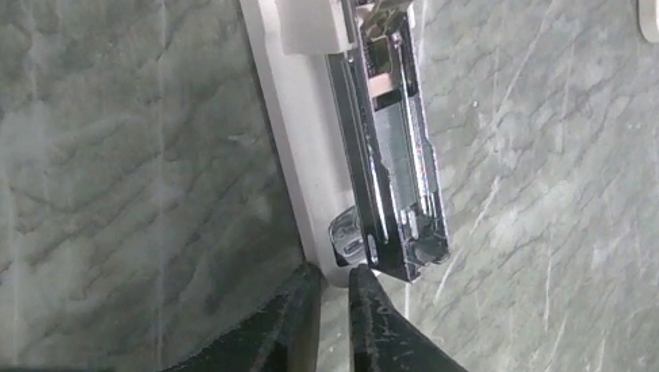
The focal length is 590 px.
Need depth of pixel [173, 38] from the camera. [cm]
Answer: The depth is 12.3 cm.
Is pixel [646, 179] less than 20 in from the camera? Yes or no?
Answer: Yes
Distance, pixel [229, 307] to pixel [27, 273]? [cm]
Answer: Around 4.4 cm, point to point.
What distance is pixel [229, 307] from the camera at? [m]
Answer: Around 0.139 m.
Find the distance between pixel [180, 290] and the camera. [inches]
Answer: Pixel [180, 290] sits about 5.2 in away.
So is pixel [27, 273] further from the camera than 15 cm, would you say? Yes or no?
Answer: No
